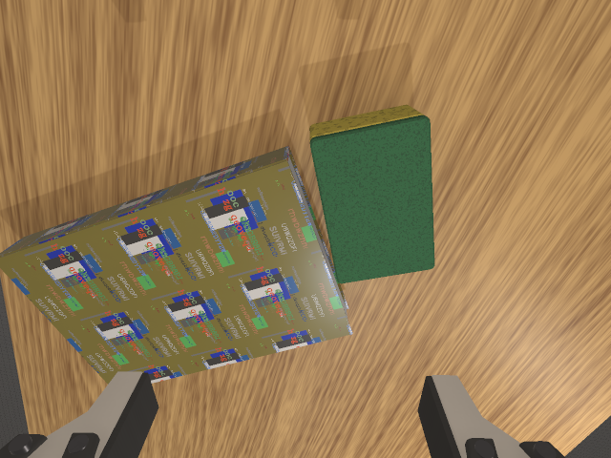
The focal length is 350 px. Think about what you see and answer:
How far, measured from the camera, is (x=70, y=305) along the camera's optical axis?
0.243 metres

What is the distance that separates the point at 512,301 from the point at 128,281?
0.290m

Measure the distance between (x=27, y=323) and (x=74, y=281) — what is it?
0.106 meters

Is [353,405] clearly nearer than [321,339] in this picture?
No

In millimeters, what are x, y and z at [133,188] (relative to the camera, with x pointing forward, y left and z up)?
(232, 116, 27)

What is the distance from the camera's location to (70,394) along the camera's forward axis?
33.4 cm

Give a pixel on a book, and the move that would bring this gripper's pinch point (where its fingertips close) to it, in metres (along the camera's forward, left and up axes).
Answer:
(188, 274), offset (0.116, 0.072, 0.023)

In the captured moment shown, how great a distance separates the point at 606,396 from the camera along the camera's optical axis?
0.333 meters

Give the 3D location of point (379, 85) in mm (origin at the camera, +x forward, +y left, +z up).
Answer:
(201, -43, 84)

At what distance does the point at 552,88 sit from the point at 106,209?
291mm

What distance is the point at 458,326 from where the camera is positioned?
0.291 metres

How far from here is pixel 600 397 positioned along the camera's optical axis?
33.4 centimetres

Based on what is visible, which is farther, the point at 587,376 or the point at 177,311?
the point at 587,376

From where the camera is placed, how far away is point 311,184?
0.756 ft

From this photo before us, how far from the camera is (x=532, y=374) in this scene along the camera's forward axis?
0.319 m

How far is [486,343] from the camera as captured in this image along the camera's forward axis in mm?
300

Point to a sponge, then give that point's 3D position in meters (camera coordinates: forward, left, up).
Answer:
(376, 192), at (0.190, -0.039, 0.020)

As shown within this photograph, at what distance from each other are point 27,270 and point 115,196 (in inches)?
2.94

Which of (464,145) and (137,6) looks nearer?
(137,6)
